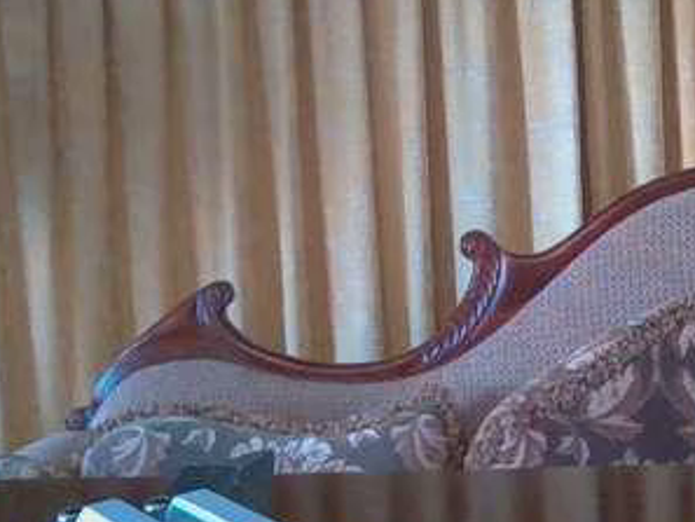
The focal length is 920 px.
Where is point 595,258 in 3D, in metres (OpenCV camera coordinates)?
(0.502, -0.005, 1.809)

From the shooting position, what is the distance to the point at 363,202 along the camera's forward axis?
8.027 feet

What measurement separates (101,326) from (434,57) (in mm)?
1178

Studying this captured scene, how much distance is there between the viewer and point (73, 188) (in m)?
2.62

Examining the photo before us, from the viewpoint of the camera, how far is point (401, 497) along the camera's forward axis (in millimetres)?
645

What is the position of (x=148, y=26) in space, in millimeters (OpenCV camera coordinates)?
(-532, -638, 2556)

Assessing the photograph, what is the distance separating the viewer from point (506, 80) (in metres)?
2.36

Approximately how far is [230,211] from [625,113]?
1084mm

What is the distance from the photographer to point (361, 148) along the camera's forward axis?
2444 mm

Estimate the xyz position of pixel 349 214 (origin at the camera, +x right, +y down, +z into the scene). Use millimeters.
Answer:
(13, -126, 2457)

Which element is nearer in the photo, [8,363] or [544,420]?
[544,420]

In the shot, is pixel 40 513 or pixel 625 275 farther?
pixel 625 275

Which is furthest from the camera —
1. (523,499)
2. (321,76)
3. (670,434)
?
(321,76)

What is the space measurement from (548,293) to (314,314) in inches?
33.01

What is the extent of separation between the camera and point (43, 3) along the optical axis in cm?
261.3

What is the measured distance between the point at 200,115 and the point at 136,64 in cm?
22.8

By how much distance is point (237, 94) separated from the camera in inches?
98.84

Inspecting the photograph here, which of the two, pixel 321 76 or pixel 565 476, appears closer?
pixel 565 476

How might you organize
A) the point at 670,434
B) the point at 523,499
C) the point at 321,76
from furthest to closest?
the point at 321,76 > the point at 670,434 > the point at 523,499

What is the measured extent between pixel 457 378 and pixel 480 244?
0.28 meters

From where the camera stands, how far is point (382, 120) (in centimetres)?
242.9

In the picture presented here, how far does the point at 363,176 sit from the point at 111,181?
706mm

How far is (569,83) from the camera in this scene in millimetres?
2281
